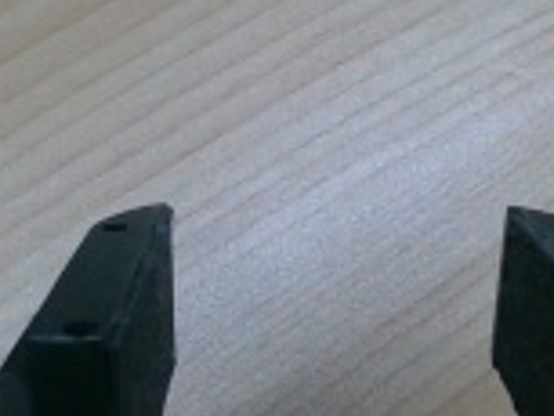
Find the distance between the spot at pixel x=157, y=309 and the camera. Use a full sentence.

The estimated depth of the spot at pixel x=157, y=309 from the camera is 91 mm.

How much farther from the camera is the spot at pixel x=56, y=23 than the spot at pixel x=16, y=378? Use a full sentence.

The spot at pixel x=56, y=23 sits deeper in the scene than the spot at pixel x=16, y=378, by 99 mm.

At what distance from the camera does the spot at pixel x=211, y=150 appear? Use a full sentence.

By my estimate, the spot at pixel x=211, y=150 is 152 mm from the camera.

